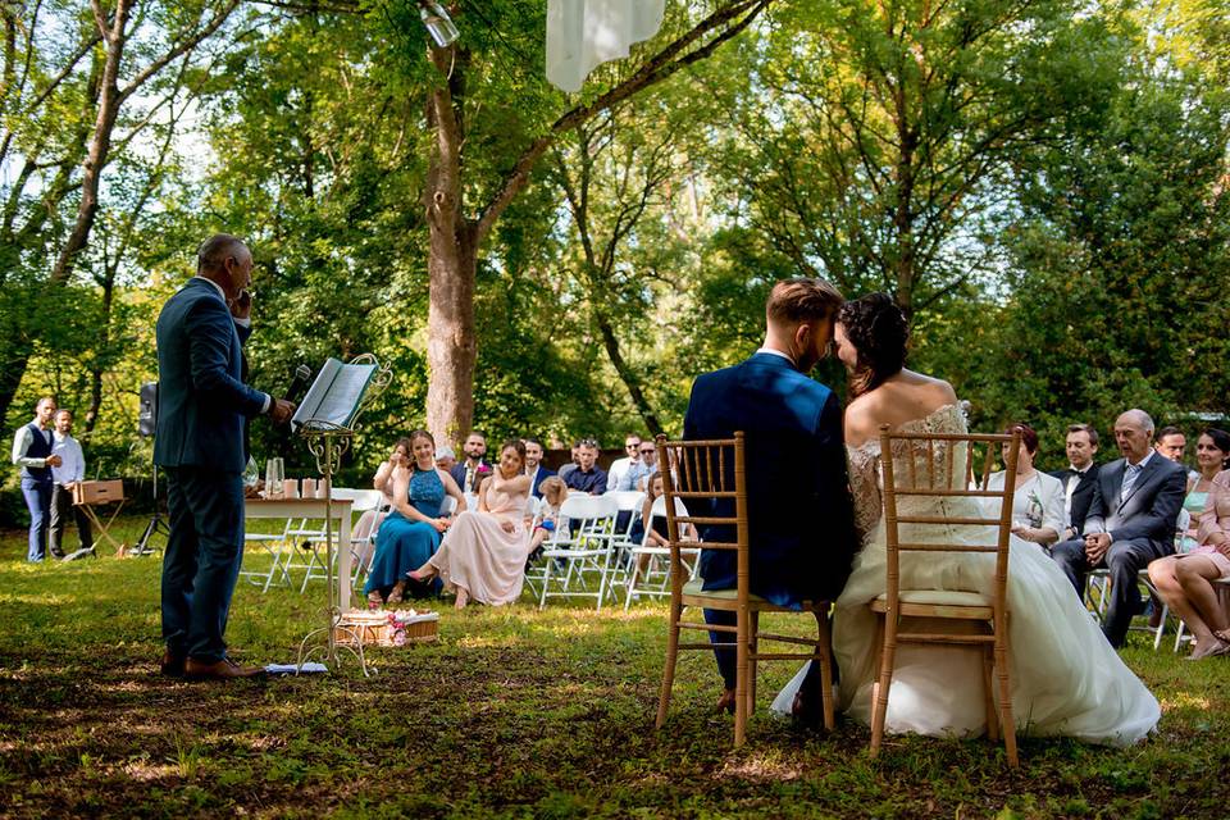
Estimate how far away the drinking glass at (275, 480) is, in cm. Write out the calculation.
Edge pixels: (274, 457), (274, 498)
Real size ≈ 28.2 cm
Size in pixels = 498 - 457 = 41 px
Focal length ≈ 1150 px
Distance = focal length × real size / size in pixels = 1150 × 28.2 / 41 = 791.0 cm
